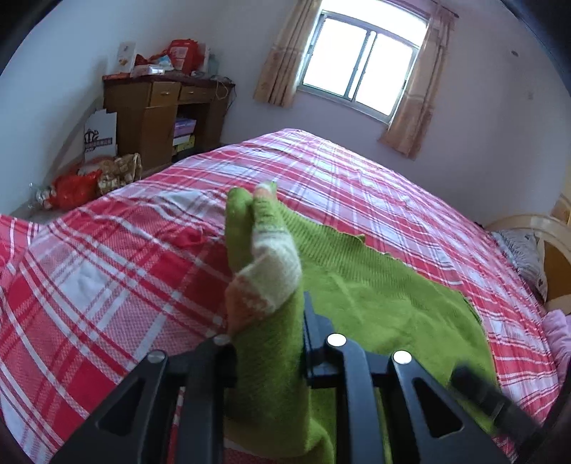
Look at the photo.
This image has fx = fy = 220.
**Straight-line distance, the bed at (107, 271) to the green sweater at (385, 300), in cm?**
Roughly 28.1 cm.

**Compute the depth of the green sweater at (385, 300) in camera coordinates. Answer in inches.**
About 8.5 in from the camera.

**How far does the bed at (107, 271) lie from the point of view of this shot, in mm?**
About 147 mm.

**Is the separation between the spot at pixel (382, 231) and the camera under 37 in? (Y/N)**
Y

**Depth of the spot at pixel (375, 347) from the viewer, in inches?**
6.1 in or so.

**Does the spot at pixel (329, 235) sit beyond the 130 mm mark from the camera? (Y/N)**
Y

